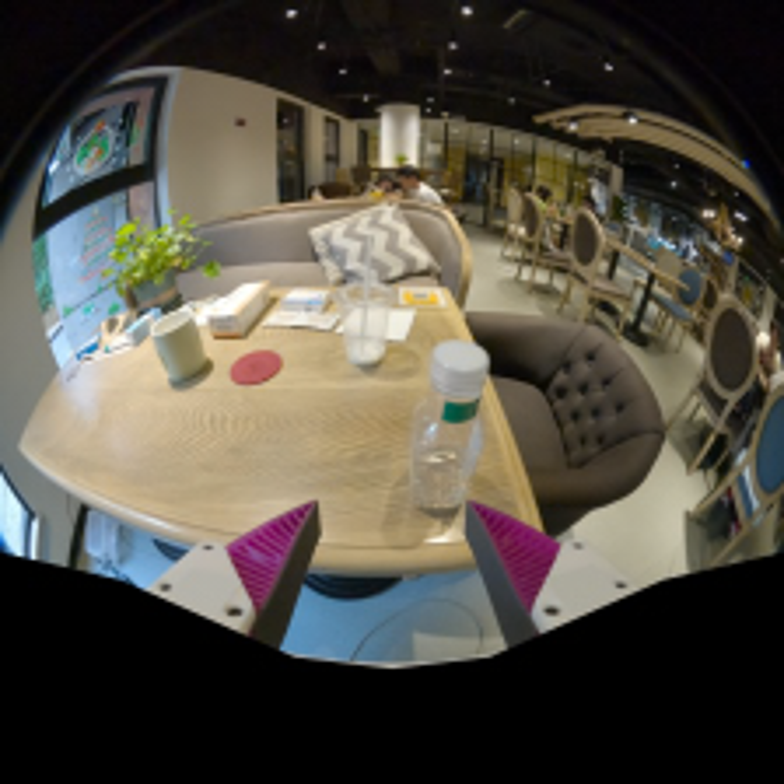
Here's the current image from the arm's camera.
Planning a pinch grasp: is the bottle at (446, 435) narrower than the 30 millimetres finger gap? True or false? False.
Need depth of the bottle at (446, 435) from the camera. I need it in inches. ~9.0 inches.
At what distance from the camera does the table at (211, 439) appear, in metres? ~0.340 metres.
